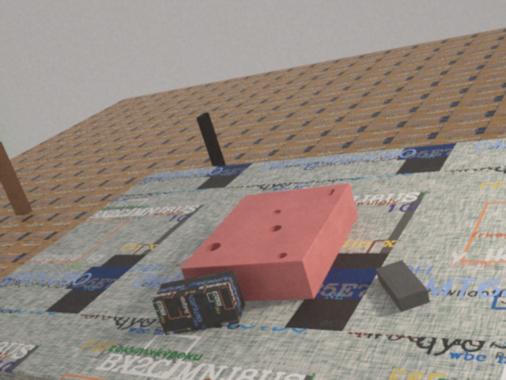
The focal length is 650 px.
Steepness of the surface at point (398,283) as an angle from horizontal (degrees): 0 deg
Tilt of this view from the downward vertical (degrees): 70 deg
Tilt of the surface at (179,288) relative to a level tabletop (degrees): 0 deg
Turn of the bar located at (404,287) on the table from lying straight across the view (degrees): 82 deg
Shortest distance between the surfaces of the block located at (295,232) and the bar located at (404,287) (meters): 0.07 m
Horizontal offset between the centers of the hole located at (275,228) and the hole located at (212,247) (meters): 0.08 m
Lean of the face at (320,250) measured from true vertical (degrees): 0 deg
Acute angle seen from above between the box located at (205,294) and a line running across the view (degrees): 10 deg
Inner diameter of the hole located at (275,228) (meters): 0.02 m
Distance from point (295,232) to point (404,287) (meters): 0.17 m
